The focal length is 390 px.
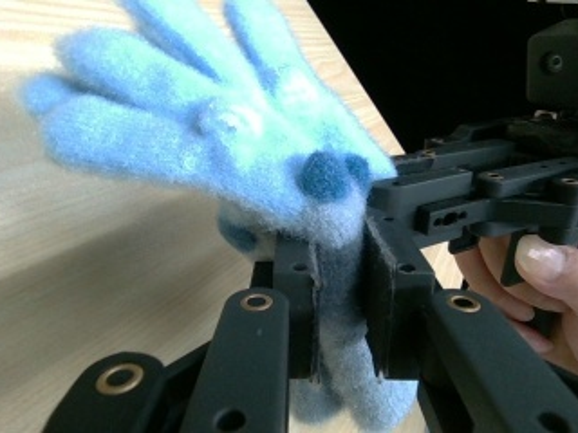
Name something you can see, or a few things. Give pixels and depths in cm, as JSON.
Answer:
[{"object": "toy", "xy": [217, 136], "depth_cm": 8.1}]

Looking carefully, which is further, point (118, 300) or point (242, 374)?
point (118, 300)

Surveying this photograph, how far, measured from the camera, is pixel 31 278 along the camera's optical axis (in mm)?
131

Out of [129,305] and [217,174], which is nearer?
[217,174]

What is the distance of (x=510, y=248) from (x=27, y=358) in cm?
17.0

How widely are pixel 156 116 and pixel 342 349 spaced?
64 mm

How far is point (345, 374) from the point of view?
0.086 metres

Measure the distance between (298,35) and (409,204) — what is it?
1.029 feet

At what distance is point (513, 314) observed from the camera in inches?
7.14

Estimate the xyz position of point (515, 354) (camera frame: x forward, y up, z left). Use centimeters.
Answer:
(4.7, -1.7, -2.8)

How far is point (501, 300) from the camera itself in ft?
0.593

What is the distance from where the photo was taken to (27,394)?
117mm

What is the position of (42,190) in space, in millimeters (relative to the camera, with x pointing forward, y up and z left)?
(146, 10, 91)

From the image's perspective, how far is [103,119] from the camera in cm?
7.9

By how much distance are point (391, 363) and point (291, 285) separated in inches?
0.89

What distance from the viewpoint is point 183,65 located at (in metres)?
0.089

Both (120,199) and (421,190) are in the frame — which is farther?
(120,199)

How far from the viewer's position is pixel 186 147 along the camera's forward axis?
80mm
